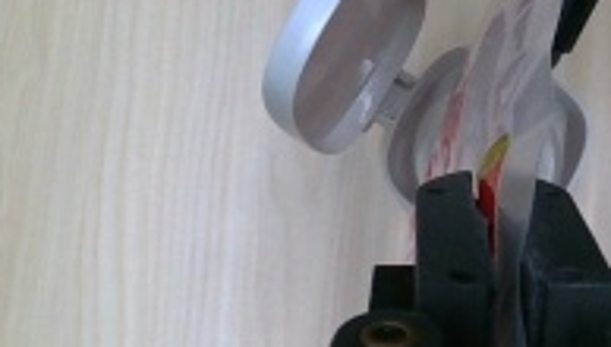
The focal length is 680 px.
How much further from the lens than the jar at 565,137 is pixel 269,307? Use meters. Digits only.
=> 0.116
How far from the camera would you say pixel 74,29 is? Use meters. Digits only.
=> 0.440
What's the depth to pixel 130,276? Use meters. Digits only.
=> 0.403
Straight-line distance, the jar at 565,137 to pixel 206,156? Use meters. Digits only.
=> 0.212
